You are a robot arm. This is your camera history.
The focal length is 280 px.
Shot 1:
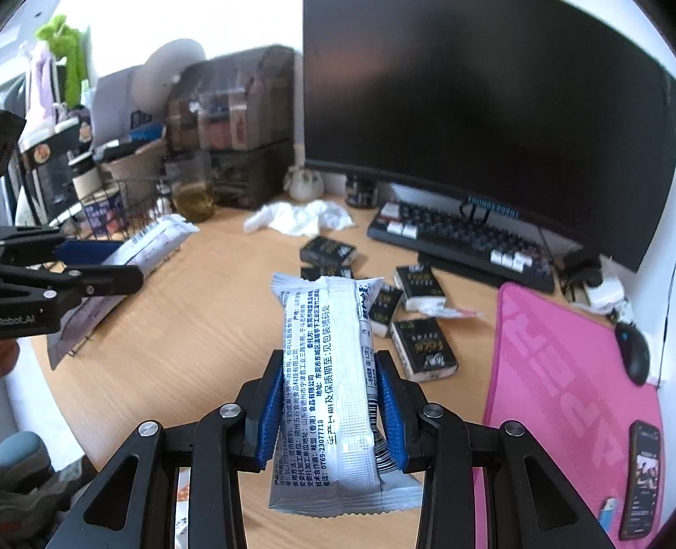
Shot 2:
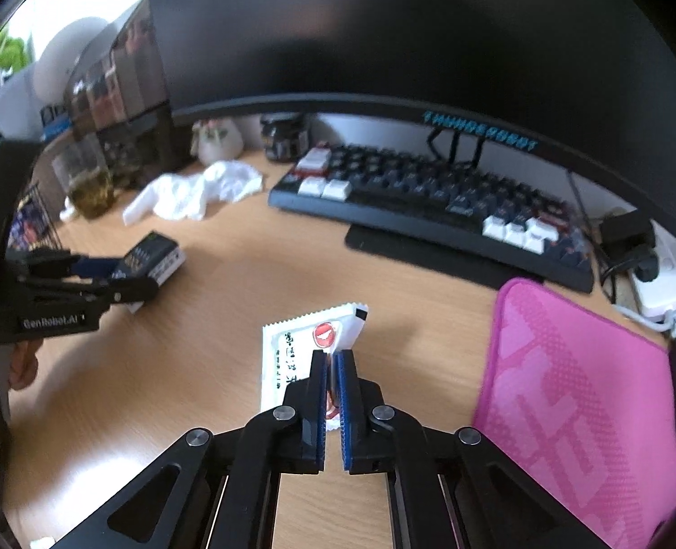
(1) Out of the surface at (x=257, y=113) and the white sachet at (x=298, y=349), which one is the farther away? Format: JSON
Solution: {"value": "surface at (x=257, y=113)"}
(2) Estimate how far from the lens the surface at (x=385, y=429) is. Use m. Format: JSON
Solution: {"value_m": 0.071}
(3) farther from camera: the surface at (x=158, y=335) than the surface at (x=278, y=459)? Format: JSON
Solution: {"value": true}
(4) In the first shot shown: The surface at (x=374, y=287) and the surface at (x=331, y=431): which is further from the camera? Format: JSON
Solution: {"value": "surface at (x=374, y=287)"}
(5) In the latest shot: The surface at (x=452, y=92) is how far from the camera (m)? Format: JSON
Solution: {"value_m": 0.127}
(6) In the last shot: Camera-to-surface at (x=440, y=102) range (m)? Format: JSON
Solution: {"value_m": 0.135}
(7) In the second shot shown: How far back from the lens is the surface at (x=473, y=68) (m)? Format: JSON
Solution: {"value_m": 0.110}
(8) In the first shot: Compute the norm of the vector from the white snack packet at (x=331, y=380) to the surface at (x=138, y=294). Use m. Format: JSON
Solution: {"value_m": 0.339}
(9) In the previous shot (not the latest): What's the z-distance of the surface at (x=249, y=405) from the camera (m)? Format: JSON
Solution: {"value_m": 0.077}
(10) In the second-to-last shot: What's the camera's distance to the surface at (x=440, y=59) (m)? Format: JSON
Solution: {"value_m": 0.230}
